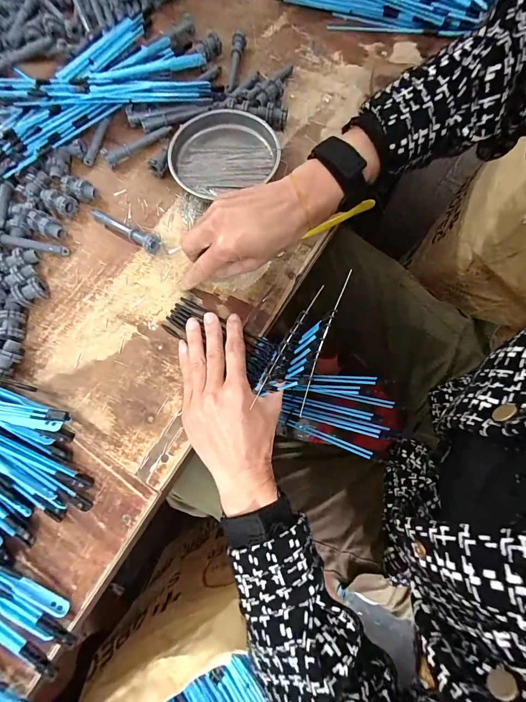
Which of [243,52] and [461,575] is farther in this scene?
[243,52]

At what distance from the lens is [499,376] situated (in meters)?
0.243

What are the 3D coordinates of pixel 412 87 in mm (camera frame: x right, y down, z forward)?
(123, -218, 264)

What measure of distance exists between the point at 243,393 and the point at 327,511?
0.706 feet

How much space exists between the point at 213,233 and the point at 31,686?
1.346 feet

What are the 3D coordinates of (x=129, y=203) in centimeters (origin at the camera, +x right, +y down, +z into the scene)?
(-16.2, -17.9, 38.8)

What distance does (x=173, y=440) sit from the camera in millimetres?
313

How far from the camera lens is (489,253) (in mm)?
469

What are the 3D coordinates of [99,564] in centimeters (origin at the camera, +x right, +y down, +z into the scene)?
(-14.5, 19.0, 28.4)

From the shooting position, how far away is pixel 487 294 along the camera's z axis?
516 mm

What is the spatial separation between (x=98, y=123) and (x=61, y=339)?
0.933 ft

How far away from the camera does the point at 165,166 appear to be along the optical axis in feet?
1.280

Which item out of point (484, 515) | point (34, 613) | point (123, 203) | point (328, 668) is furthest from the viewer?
point (123, 203)

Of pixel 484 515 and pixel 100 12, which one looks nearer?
pixel 484 515

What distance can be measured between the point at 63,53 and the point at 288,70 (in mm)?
314

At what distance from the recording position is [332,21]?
0.476m

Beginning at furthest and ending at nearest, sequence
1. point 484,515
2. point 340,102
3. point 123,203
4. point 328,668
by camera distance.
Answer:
1. point 340,102
2. point 123,203
3. point 484,515
4. point 328,668

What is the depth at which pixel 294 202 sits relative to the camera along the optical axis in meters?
0.290

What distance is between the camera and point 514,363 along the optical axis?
0.236 metres

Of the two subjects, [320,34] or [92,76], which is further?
[320,34]

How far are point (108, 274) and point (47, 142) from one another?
182 millimetres

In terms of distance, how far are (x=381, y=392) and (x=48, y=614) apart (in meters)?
0.466

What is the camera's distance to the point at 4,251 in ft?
1.181
